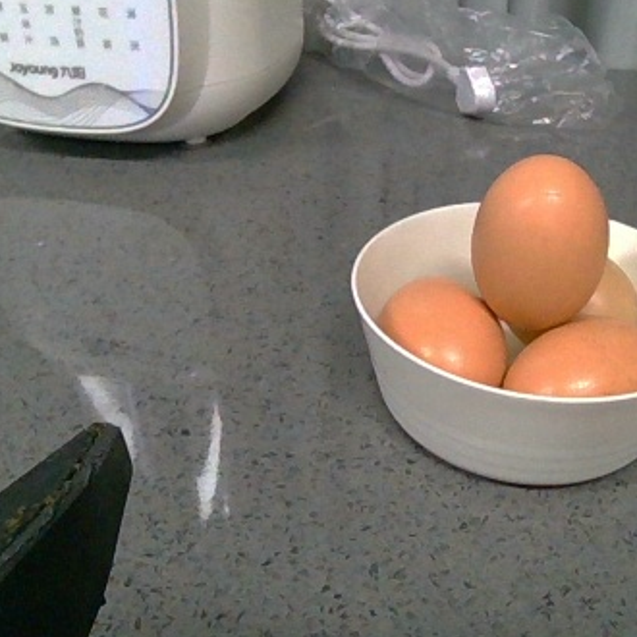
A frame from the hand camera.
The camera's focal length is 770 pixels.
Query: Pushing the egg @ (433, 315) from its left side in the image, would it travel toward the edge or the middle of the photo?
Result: the edge
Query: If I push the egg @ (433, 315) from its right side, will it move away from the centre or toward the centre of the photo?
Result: toward the centre
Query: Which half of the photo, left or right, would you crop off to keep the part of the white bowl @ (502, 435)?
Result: left
